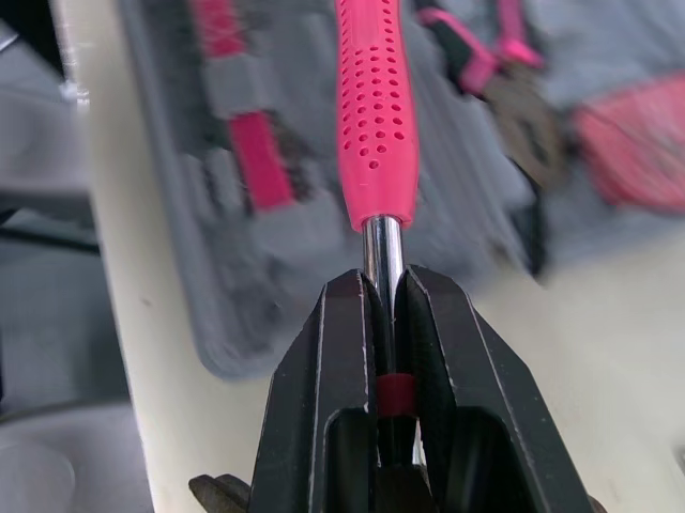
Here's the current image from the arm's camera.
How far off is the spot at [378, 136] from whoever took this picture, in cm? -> 10.4 centimeters
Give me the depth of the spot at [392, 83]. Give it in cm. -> 11.2 centimeters
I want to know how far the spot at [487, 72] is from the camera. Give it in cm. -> 18.4 centimeters
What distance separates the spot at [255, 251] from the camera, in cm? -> 17.6 centimeters
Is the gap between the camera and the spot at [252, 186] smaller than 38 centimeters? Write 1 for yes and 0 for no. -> 1
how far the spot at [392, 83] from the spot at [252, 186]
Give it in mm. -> 85 millimeters
